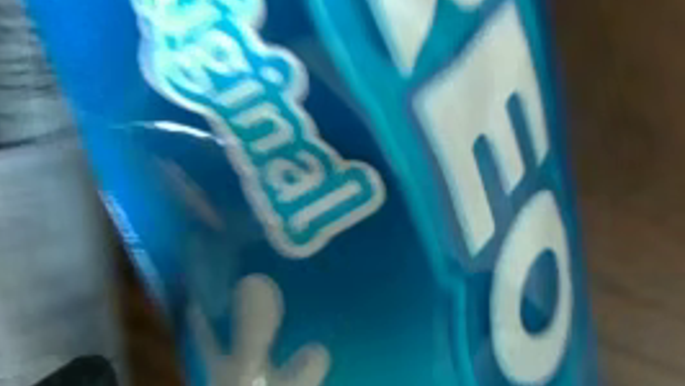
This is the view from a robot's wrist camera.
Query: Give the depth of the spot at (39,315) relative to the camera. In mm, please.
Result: 97
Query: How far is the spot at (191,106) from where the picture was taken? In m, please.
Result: 0.066
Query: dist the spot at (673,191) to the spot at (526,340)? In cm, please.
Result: 4.1
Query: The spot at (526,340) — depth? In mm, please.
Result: 75
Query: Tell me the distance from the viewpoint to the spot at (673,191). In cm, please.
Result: 10.3
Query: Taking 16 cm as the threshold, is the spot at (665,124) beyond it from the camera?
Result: No.
